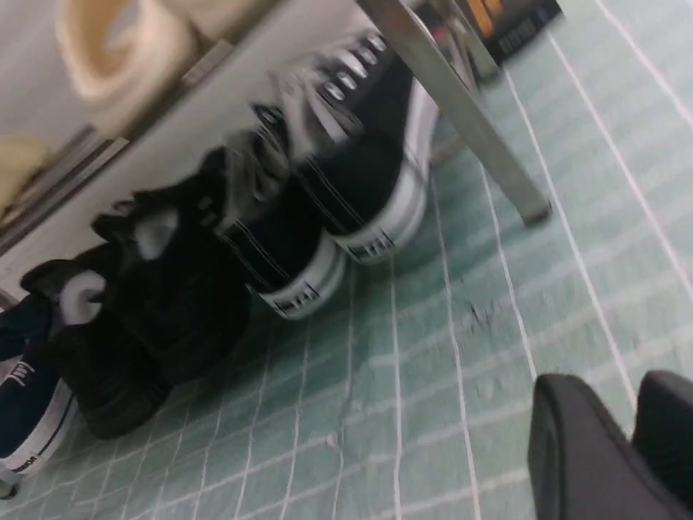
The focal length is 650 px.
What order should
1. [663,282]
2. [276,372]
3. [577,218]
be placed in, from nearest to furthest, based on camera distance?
1. [663,282]
2. [577,218]
3. [276,372]

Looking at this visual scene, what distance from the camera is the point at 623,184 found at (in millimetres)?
477

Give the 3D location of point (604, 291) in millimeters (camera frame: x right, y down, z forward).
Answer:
(166, 20, 426)

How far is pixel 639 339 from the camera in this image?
15.17 inches

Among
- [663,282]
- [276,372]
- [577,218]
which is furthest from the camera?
[276,372]

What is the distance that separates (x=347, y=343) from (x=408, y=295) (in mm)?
67

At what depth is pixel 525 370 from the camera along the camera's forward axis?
0.424m

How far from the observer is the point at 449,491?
0.400 metres

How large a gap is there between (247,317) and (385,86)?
21.7 centimetres

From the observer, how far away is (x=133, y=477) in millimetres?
618

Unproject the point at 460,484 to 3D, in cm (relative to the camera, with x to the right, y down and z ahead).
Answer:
(6.9, 13.7, 39.8)

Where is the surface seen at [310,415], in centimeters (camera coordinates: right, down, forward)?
(-2.9, 12.6, 52.6)

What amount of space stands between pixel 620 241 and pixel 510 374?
11.7 centimetres

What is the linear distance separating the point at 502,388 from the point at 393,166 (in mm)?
171

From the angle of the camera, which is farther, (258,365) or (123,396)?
(258,365)

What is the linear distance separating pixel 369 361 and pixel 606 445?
1.445 feet

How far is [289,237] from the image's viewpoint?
51.5 centimetres

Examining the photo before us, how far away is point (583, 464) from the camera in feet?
0.282

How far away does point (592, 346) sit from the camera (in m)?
0.404

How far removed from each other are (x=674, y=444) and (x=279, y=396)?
482 millimetres

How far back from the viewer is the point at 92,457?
69.2 cm

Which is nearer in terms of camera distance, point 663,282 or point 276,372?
point 663,282

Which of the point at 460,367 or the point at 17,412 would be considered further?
the point at 17,412
